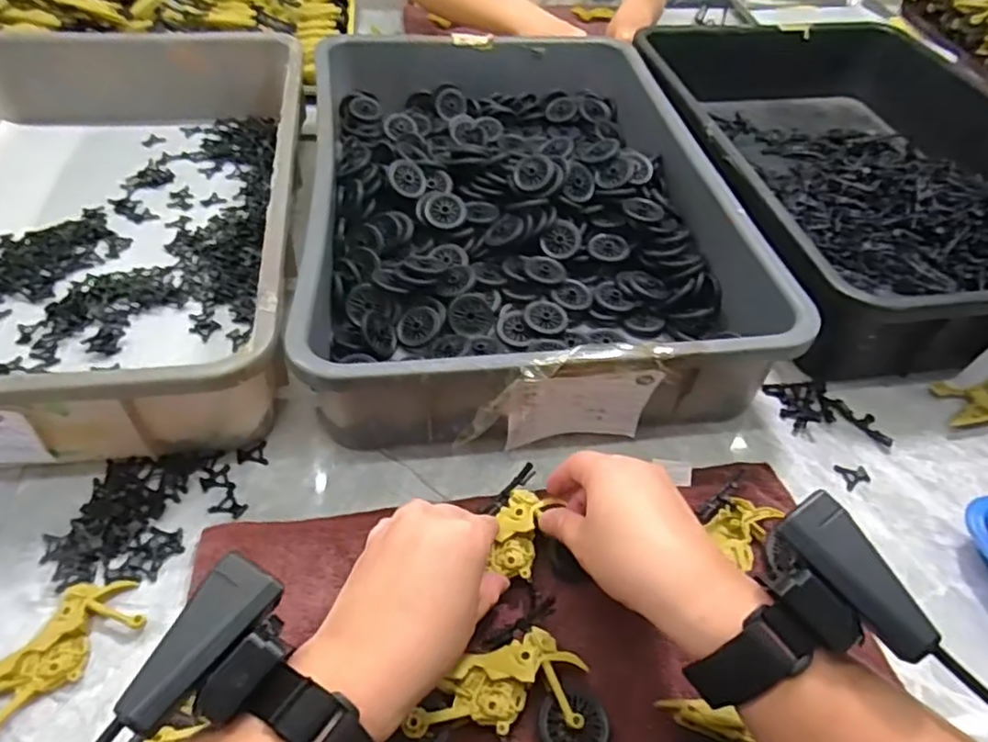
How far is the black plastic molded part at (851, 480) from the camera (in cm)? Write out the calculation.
Endpoints: (835, 464), (852, 491)
Real size ≈ 2.3 cm
Size in pixels = √((852 - 835)² + (491 - 464)²) = 32 px
Focal length ≈ 660 px
Distance from the camera = focal length × real size / size in pixels = 660 × 2.3 / 32 = 47.4 cm
